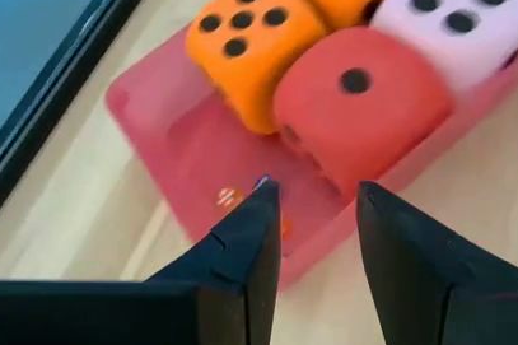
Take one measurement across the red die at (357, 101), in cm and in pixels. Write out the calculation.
Actual span ≈ 8.5 cm
Endpoints: (312, 48), (403, 156)
Span in the image = sqrt((403 - 312)^2 + (156 - 48)^2) = 141 px
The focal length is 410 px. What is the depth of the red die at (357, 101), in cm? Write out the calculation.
Depth = focal length * actual span / span in the image = 410 * 8.5 / 141 = 24.7 cm
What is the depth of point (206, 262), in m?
0.064
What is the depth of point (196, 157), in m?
0.335
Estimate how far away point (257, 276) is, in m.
0.068
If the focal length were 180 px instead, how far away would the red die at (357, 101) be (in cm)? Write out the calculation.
Depth = focal length * actual span / span in the image = 180 * 8.5 / 141 = 10.9 cm
